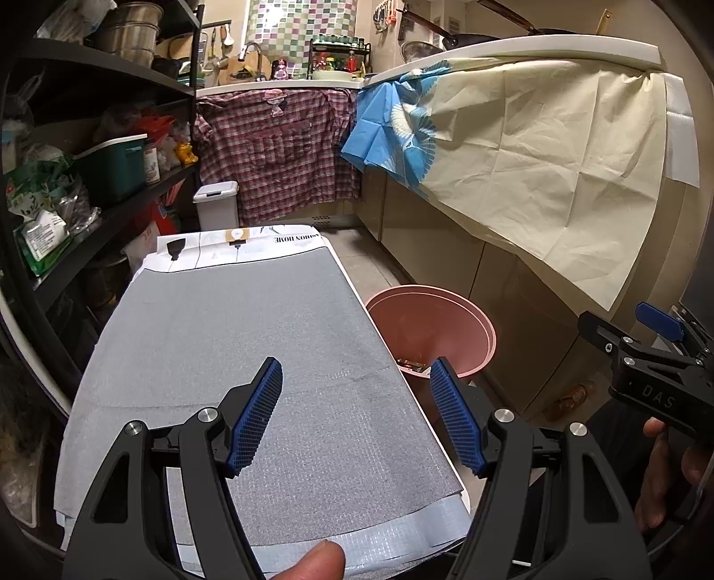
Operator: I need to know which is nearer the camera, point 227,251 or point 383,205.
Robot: Point 227,251.
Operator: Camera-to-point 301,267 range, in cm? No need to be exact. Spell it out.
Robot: Fifty-three centimetres.
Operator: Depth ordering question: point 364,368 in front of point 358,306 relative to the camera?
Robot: Yes.
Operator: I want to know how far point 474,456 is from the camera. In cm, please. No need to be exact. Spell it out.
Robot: Six centimetres.
